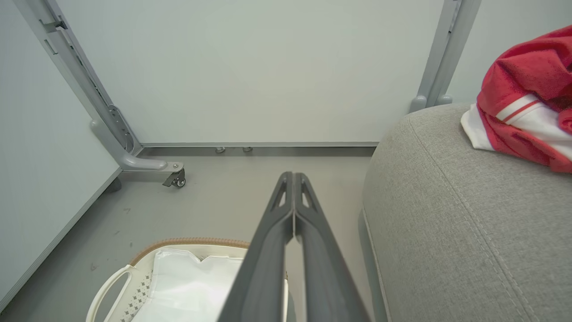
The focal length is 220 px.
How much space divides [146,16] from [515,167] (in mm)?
774

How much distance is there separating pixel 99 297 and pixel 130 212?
0.402 metres

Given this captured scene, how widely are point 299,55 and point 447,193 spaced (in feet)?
1.562

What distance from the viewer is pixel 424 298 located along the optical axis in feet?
0.771

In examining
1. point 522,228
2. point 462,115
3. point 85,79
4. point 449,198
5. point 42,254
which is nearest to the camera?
point 522,228

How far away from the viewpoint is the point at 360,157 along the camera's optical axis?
78.2 cm

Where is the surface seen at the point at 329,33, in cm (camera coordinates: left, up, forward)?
(-10.7, 31.3, 53.4)

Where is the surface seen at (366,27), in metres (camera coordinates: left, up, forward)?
(-0.194, 0.320, 0.517)

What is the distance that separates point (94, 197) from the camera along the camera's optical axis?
0.623 meters

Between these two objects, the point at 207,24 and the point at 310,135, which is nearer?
the point at 207,24

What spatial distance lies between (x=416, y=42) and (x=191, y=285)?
0.752 meters

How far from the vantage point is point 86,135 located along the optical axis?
0.598 m

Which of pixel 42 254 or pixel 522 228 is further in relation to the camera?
pixel 42 254

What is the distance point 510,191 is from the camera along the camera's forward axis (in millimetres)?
212

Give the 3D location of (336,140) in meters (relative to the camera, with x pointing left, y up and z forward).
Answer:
(-0.170, 0.067, 0.734)

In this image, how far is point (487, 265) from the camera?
18.6 cm

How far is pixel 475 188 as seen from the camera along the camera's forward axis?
0.230 meters

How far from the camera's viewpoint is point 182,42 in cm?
57.5

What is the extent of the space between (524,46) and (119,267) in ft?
2.792

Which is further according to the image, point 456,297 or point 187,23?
point 187,23

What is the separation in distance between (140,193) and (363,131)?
2.534 feet

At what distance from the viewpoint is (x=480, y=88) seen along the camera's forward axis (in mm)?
578

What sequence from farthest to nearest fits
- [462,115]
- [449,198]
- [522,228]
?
1. [462,115]
2. [449,198]
3. [522,228]
